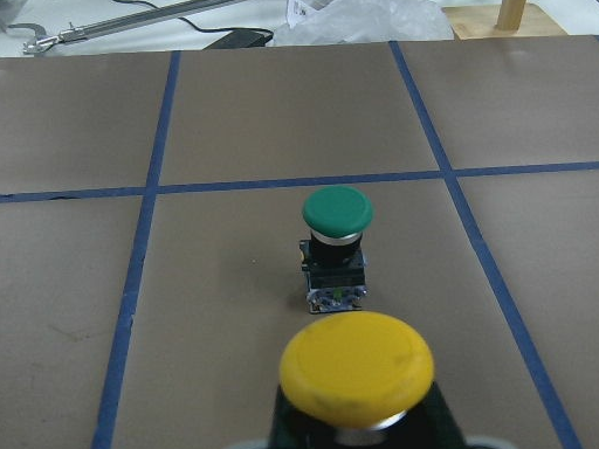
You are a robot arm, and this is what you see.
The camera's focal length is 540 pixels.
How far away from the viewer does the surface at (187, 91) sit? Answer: Maybe 53.4 cm.
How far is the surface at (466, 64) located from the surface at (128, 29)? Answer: Straight line: 47.7 cm.
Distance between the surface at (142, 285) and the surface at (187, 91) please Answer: It's about 24.4 cm.
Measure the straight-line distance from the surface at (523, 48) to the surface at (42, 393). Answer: Looks like 55.6 cm.
